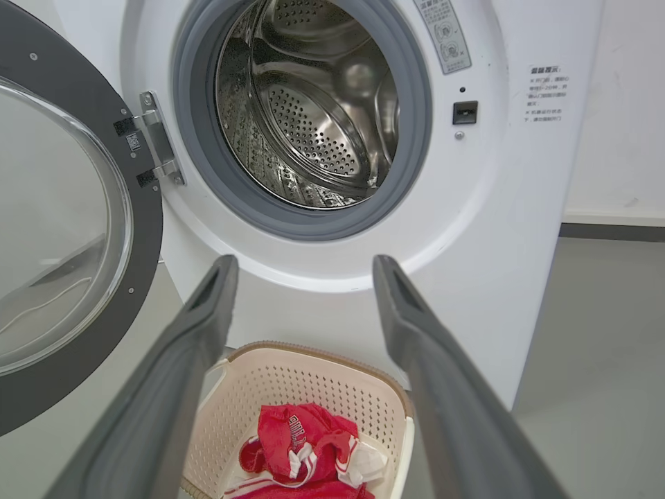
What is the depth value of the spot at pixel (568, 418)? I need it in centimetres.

57.4

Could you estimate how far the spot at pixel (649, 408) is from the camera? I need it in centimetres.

57.0

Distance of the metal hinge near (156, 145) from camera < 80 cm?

Yep

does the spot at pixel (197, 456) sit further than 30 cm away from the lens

Yep

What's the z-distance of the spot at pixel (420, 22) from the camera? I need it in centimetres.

32.4

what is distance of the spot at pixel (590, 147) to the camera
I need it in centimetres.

84.2

